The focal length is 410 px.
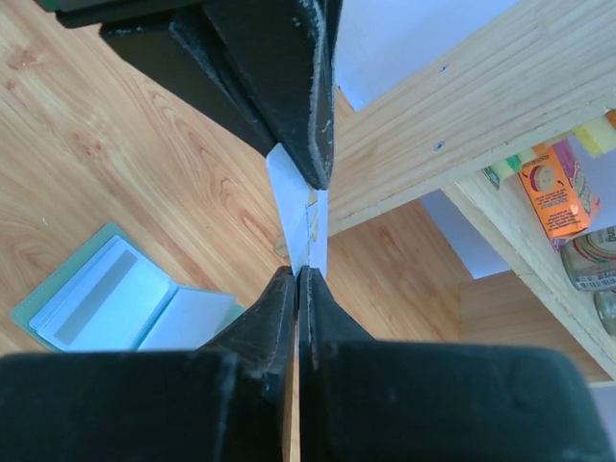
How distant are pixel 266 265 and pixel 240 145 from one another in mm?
145

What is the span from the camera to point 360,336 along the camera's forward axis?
0.085 metres

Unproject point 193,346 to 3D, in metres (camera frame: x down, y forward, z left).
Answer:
(0.085, 0.304, 0.085)

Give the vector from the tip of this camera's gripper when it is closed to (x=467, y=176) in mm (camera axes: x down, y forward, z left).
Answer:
(-59, 173, -134)

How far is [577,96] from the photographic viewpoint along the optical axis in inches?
10.53

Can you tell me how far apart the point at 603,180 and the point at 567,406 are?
0.710m

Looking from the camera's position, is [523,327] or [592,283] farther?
[523,327]

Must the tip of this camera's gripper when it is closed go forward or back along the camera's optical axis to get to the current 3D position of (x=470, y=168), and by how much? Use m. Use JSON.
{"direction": "forward", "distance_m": 0.166}

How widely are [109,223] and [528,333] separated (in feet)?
1.889

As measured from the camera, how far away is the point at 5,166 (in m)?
0.301

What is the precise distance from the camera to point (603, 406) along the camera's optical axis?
65.8 centimetres

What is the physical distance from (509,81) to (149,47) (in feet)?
1.056

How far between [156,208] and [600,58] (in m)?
0.361

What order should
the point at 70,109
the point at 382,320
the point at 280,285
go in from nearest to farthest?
the point at 280,285, the point at 70,109, the point at 382,320

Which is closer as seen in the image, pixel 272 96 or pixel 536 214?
pixel 272 96

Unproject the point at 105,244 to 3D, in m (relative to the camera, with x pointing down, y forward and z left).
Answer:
(0.011, 0.326, 0.163)

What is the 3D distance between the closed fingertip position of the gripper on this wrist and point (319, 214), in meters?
0.028

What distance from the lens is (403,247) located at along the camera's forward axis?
66.3 cm

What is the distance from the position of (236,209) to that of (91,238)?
15.8cm

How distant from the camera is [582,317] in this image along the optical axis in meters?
0.449

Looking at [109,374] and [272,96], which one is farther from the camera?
[272,96]

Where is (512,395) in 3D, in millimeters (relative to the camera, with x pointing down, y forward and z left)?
(13, 32, -16)

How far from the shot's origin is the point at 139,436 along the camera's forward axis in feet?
0.097

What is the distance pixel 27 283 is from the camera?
28.7 cm

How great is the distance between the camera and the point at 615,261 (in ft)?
1.408

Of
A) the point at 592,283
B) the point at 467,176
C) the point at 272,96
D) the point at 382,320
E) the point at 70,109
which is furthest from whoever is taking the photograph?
the point at 382,320

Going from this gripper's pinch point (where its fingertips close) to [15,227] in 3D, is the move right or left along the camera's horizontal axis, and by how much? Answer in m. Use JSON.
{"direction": "left", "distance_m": 0.203}
